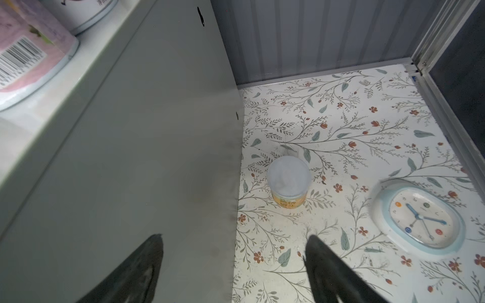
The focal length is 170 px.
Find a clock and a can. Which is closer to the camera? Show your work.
Clock: at (418, 221), depth ≈ 27.0 cm
Can: at (288, 172), depth ≈ 30.8 cm
Comparison: 27.0 < 30.8
Closer to the camera: clock
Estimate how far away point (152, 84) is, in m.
0.150
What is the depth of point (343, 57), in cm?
50.0
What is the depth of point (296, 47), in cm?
49.1
